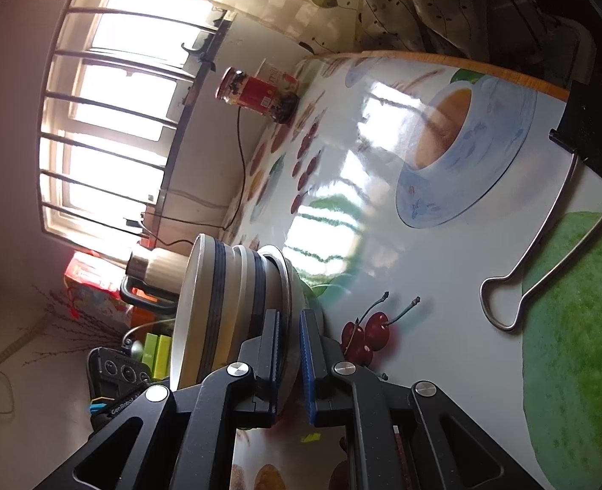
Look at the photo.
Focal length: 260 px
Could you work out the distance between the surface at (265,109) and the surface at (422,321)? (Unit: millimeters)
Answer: They're about 422 millimeters apart.
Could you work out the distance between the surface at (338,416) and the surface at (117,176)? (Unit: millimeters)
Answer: They're about 913 millimeters apart.
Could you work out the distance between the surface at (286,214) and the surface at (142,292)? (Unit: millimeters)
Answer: They're about 557 millimeters apart.
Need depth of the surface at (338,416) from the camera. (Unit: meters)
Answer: Estimated at 0.064 meters.
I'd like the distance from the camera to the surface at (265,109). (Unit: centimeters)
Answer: About 40.7 centimeters from the camera.
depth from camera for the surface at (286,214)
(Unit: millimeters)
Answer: Depth: 285 millimeters.
